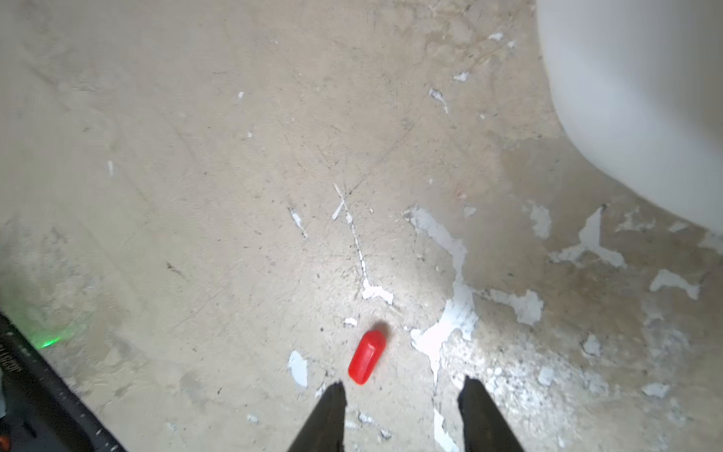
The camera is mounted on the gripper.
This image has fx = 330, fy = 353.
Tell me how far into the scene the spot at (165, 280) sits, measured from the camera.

21.4 cm.

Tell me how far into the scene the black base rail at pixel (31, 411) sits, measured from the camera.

25.7 cm.

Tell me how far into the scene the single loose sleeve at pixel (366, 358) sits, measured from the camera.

15.5 cm.

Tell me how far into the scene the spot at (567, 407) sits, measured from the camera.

13.0 cm.

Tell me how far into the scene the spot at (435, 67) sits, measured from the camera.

14.0 cm.

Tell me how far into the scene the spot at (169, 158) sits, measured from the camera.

20.5 cm.

